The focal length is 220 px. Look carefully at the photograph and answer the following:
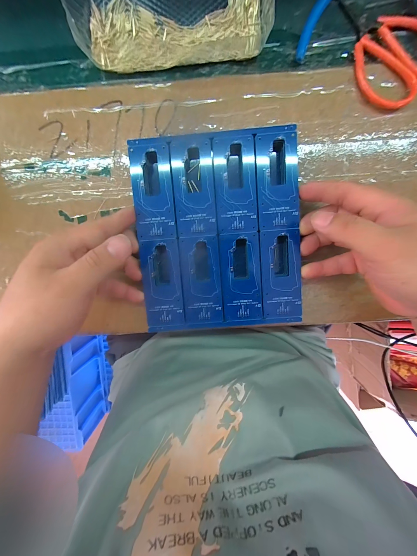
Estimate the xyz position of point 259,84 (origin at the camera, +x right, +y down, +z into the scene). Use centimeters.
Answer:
(5.1, -19.4, 22.4)

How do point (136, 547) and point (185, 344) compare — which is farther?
point (185, 344)

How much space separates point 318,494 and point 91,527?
17.5 cm

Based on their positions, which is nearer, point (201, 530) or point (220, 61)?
point (201, 530)

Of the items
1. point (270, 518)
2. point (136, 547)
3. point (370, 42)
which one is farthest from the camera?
point (370, 42)

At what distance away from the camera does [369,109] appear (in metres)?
0.22

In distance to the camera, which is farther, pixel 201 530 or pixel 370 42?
pixel 370 42

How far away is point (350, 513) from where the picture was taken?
170 mm

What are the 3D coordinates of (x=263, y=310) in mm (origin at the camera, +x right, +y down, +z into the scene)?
(58, 34, 235)

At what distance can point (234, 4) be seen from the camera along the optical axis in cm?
20.8

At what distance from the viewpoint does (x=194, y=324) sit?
239mm

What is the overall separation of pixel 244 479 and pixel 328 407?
13.1cm

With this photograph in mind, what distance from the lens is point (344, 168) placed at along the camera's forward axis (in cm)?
23.4

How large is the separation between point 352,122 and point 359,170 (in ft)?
0.15

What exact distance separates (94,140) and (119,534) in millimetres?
340

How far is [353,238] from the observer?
166mm

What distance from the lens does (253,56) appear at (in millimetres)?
218

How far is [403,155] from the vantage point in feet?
0.76

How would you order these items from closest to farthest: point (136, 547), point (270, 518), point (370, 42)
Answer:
point (136, 547)
point (270, 518)
point (370, 42)

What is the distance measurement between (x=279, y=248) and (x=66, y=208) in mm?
233

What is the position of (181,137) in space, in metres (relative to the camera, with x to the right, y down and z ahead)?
(-0.026, -0.135, 0.216)

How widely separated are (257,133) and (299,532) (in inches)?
13.03

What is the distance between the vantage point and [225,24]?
0.695ft
